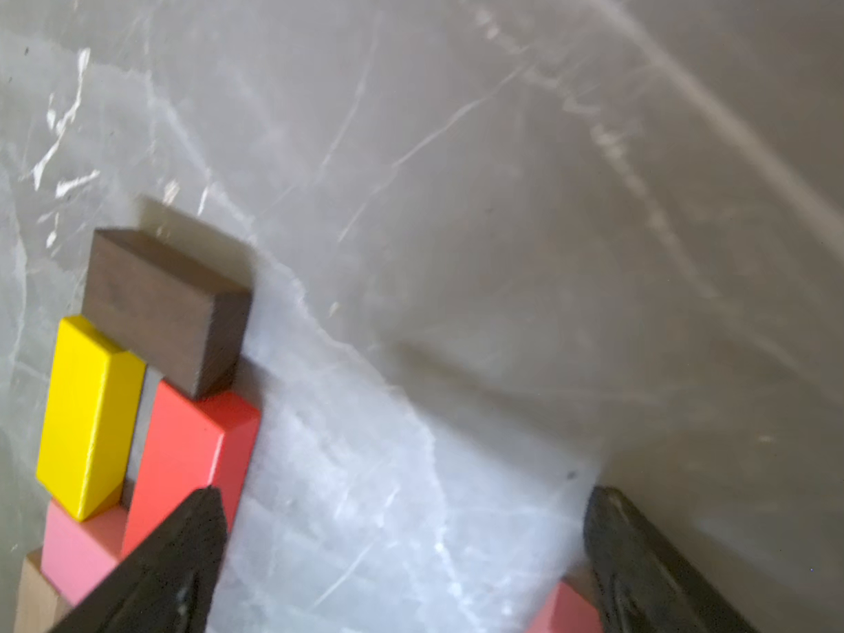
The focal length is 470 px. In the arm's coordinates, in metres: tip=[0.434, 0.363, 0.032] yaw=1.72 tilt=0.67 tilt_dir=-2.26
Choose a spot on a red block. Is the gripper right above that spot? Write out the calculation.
Red block: pixel (199, 434)
Spot straight below the gripper: (436, 473)
Gap right in the image ≈ -0.064 m
Gap up in the image ≈ 0.003 m
Image right, in the arm's axes = (cos(yaw), sin(yaw)) = (cos(1.72), sin(1.72)) = (-0.149, 0.989)
Image up, in the arm's axes = (-sin(yaw), cos(yaw)) = (-0.989, -0.149)
Move = gap right * image right + gap up * image up = -0.064 * (-0.149, 0.989) + 0.003 * (-0.989, -0.149) = (0.007, -0.064) m
Goal = tip + move = (0.434, 0.363) + (0.007, -0.064) = (0.441, 0.299) m
Distance to move = sqrt(0.007^2 + (-0.064)^2) = 0.064 m
Lined up (within 0.02 m)? 0.064 >= 0.02, so no
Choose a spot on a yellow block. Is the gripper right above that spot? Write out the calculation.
Yellow block: pixel (98, 371)
Spot straight below the gripper: (436, 473)
Gap right in the image ≈ -0.112 m
Gap up in the image ≈ 0.013 m
Image right, in the arm's axes = (cos(yaw), sin(yaw)) = (cos(1.72), sin(1.72)) = (-0.149, 0.989)
Image up, in the arm's axes = (-sin(yaw), cos(yaw)) = (-0.989, -0.149)
Move = gap right * image right + gap up * image up = -0.112 * (-0.149, 0.989) + 0.013 * (-0.989, -0.149) = (0.004, -0.113) m
Goal = tip + move = (0.434, 0.363) + (0.004, -0.113) = (0.438, 0.250) m
Distance to move = sqrt(0.004^2 + (-0.113)^2) = 0.113 m
Lined up (within 0.02 m)? 0.113 >= 0.02, so no
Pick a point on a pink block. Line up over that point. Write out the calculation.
Pink block: pixel (84, 546)
Spot straight below the gripper: (436, 473)
Gap right in the image ≈ -0.123 m
Gap up in the image ≈ -0.043 m
Image right, in the arm's axes = (cos(yaw), sin(yaw)) = (cos(1.72), sin(1.72)) = (-0.149, 0.989)
Image up, in the arm's axes = (-sin(yaw), cos(yaw)) = (-0.989, -0.149)
Move = gap right * image right + gap up * image up = -0.123 * (-0.149, 0.989) + (-0.043) * (-0.989, -0.149) = (0.061, -0.115) m
Goal = tip + move = (0.434, 0.363) + (0.061, -0.115) = (0.495, 0.248) m
Distance to move = sqrt(0.061^2 + (-0.115)^2) = 0.130 m
Already lined up (within 0.02 m)? 0.130 >= 0.02, so no
